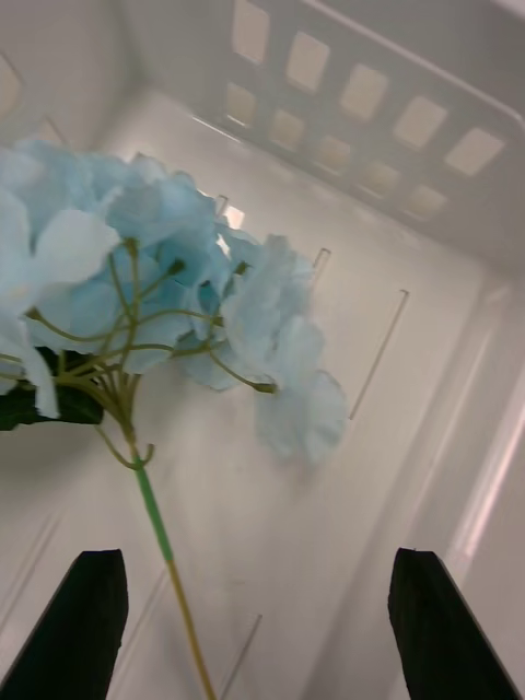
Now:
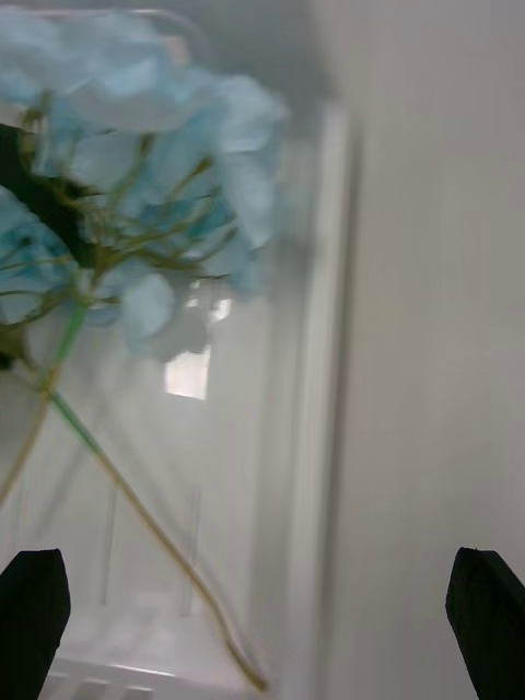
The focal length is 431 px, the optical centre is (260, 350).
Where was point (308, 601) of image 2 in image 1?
out of view
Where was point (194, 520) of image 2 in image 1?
[244, 650]
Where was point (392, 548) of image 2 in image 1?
out of view
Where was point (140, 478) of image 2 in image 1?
[199, 581]
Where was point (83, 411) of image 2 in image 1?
[158, 477]
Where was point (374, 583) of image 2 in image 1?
out of view
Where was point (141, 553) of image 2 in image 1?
[167, 671]
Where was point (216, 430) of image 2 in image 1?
[306, 555]
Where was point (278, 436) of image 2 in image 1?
[370, 586]
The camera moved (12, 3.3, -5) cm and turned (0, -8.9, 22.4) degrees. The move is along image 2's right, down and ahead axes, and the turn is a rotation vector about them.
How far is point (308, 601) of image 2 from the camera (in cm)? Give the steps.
In image 1: out of view, so can't triangulate
Depth by eye: about 24.4 cm
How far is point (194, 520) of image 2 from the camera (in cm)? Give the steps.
In image 1: (244, 650)
Lens distortion: small
Without the rotation = (244, 650) rotated by (0, 8.9, -22.4) degrees = (429, 628)
Parallax in x = 429 - 194 = 235 px
Pixels from centre = 429 - 260 = 169 px
Depth = (focal length * move right - pixels from centre * move ahead) / parallax = (431 * 12 - 169 * (-5)) / 235 = (5172 - (-845)) / 235 = 6017 / 235 = 25.6 cm
